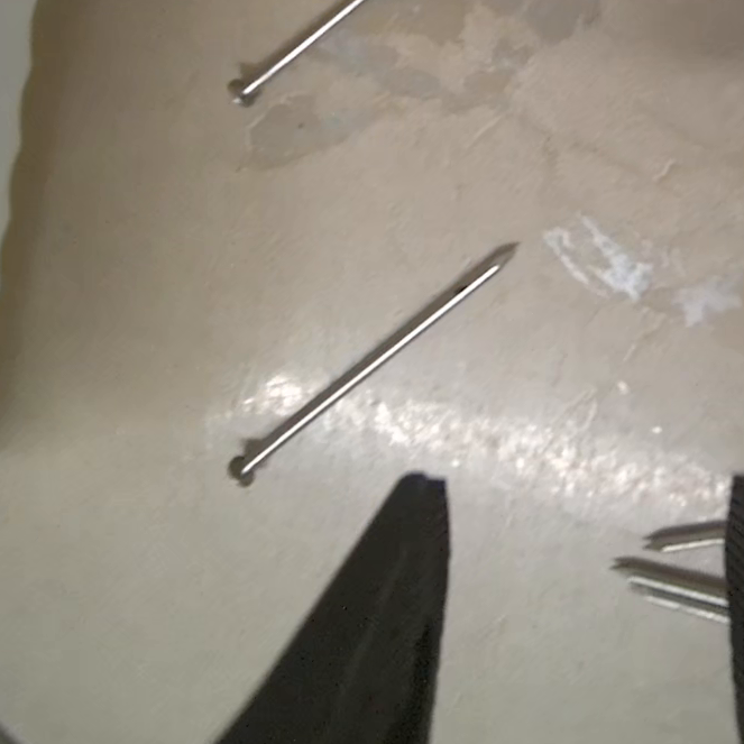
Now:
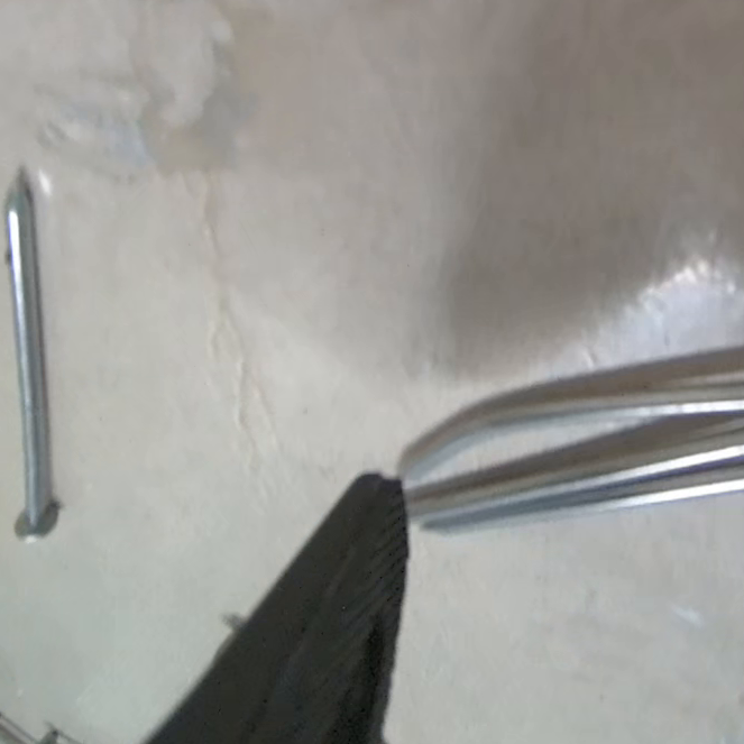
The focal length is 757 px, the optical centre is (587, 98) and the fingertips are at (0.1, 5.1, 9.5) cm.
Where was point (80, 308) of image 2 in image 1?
[467, 339]
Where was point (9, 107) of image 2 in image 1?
[545, 210]
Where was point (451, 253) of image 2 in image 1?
out of view
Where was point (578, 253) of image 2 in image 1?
out of view
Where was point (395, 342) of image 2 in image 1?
[717, 463]
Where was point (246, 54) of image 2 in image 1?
out of view
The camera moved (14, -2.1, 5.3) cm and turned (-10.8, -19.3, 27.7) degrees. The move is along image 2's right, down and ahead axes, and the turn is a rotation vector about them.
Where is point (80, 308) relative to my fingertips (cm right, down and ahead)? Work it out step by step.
Match in image 1: (467, 339)
Lens distortion: small
Without the rotation = (467, 339) rotated by (10.8, 19.3, -27.7) degrees = (806, 164)
Shift in x = 806 - 80 = 726 px
Pixels from centre = 806 - 587 = 219 px
Depth = (focal length * move right - pixels from centre * move ahead) / shift = (757 * 14 - 219 * 5.3) / 726 = (10598 - 1160.7) / 726 = 9437.3 / 726 = 13.0 cm
Right of the camera: about -8.7 cm
Down from the camera: about 3.4 cm
From the fingertips = (right, down, depth) - fingertips = (-8.7, 3.4, 13.0) - (0.1, 5.1, 9.5) = (-8.8, -1.7, 3.5) cm
Between the fingers? no
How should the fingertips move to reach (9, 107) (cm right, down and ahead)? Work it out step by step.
Match in image 1: (545, 210)
Lens distortion: small
Without the rotation = (545, 210) rotated by (10.8, 19.3, -27.7) degrees = (821, 17)
Shift in x = 821 - 9 = 812 px
Pixels from centre = 821 - 587 = 234 px
Depth = (focal length * move right - pixels from centre * move ahead) / shift = (757 * 14 - 234 * 5.3) / 812 = (10598 - 1240.2) / 812 = 9357.8 / 812 = 11.5 cm
Right of the camera = (x - centre x) * depth / focal length = (9 - 587) * 11.5 / 757 = -8.8 cm
Down from the camera = (y - centre y) * depth / focal length = (107 - 98) * 11.5 / 757 = 0.1 cm
From the fingertips = (right, down, depth) - fingertips = (-8.8, 0.1, 11.5) - (0.1, 5.1, 9.5) = (-8.9, -5.0, 2.0) cm
Between the fingers? no
